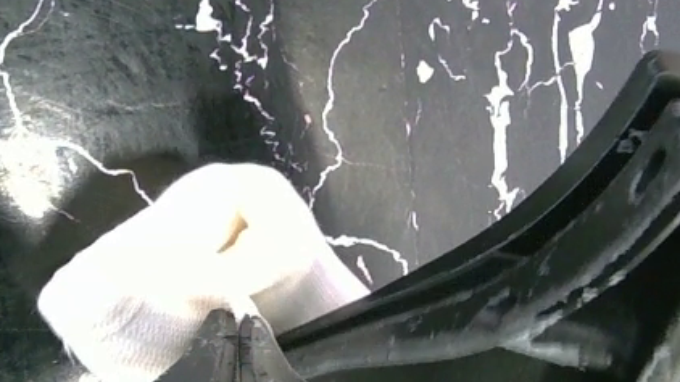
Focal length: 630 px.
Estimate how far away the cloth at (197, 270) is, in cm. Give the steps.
Actual span ≈ 6.8 cm
Edge pixels: (58, 335), (312, 217)
Span in pixels = √((312 − 58)² + (335 − 217)²) = 280 px
Distance = focal length × actual span ÷ span in pixels = 630 × 6.8 ÷ 280 = 15.3 cm
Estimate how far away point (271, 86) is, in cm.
17.1
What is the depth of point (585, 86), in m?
0.237
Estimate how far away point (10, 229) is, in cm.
14.4
